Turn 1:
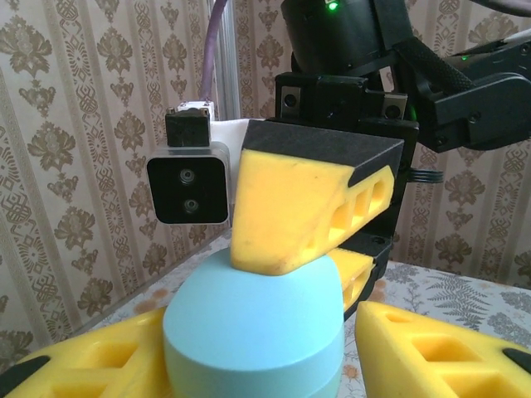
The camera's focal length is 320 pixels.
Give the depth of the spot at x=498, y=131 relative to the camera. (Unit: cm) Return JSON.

{"estimate_cm": 17.9}

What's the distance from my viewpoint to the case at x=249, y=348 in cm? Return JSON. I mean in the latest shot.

{"estimate_cm": 5.8}

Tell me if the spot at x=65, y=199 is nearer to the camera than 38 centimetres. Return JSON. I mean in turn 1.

{"estimate": false}

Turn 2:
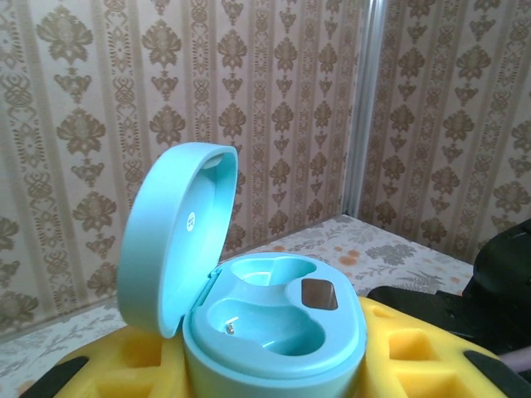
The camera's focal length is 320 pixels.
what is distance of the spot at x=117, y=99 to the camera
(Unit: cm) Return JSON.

{"estimate_cm": 52.2}

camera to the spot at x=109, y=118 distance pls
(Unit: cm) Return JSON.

{"estimate_cm": 52.4}

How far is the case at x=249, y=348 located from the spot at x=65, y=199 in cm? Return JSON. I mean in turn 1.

{"estimate_cm": 55.3}

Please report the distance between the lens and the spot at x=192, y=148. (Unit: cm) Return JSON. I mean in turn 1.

{"estimate_cm": 17.1}

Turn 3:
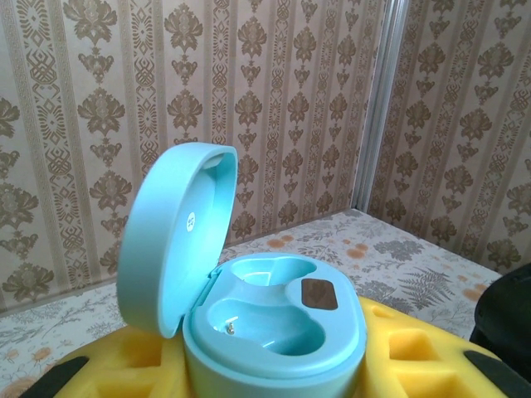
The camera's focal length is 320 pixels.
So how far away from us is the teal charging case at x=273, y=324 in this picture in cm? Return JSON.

{"estimate_cm": 7.0}

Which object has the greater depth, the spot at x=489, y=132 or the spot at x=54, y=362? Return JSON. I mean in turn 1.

{"estimate": "spot at x=489, y=132"}

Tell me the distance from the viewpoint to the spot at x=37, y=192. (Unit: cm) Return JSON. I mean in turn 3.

{"estimate_cm": 49.5}

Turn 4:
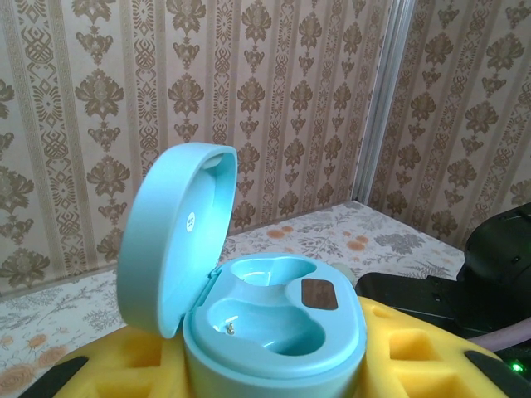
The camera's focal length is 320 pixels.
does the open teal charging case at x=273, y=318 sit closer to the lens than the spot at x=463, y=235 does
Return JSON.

{"estimate": true}

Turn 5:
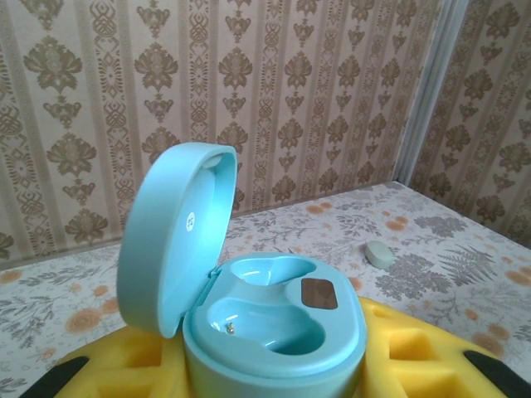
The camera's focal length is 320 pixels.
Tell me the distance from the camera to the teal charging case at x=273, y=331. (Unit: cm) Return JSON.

{"estimate_cm": 7.0}

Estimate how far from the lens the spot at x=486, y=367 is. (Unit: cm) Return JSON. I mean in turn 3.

{"estimate_cm": 5.7}

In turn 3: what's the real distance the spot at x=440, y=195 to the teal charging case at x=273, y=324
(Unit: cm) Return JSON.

{"estimate_cm": 88.2}

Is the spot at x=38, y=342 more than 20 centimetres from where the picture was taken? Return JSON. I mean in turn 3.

{"estimate": true}

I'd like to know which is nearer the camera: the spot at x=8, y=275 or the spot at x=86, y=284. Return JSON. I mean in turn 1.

{"estimate": "spot at x=8, y=275"}

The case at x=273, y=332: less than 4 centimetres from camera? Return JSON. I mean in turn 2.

{"estimate": false}

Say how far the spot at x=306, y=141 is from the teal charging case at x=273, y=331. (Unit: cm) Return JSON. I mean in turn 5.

{"estimate_cm": 71.3}

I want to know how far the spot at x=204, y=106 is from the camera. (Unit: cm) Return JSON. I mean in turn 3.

{"estimate_cm": 61.6}

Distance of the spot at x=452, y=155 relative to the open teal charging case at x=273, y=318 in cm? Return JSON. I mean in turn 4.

{"estimate_cm": 86.0}

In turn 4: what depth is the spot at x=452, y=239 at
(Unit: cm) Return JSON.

{"estimate_cm": 82.6}

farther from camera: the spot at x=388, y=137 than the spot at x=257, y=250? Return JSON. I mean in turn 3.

{"estimate": true}

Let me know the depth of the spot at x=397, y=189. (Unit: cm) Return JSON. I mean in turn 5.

{"estimate_cm": 90.0}

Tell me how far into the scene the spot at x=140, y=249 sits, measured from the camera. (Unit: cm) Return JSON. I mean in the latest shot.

{"estimate_cm": 5.2}

